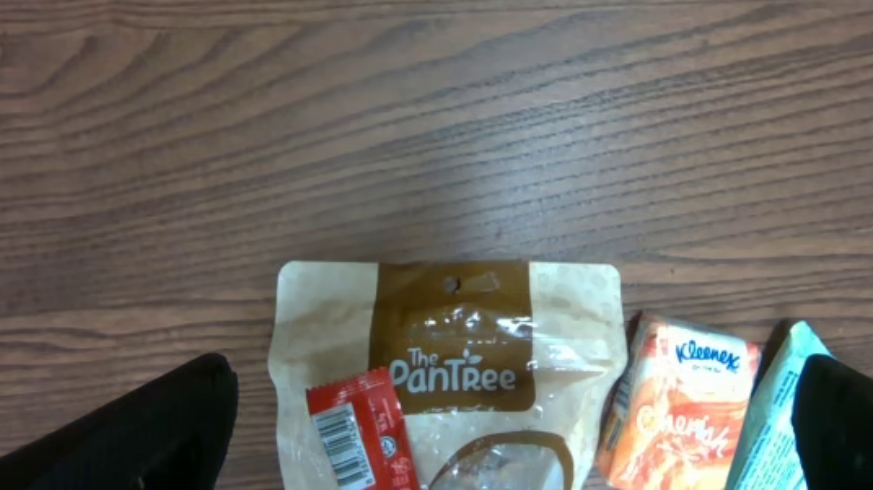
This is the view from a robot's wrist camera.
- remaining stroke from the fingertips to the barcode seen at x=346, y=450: 7.0 centimetres
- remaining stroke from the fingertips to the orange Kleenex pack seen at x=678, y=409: 9.1 centimetres
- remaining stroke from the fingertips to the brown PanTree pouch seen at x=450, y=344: 10.4 centimetres
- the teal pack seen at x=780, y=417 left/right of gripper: Right
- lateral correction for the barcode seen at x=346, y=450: Left: 6.3 centimetres
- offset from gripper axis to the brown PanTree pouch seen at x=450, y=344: Left: 2.5 centimetres and down: 8.3 centimetres
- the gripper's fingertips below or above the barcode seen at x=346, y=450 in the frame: Above
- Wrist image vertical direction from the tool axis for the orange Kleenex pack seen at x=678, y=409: Down
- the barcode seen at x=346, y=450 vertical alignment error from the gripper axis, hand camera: Down: 10.6 centimetres
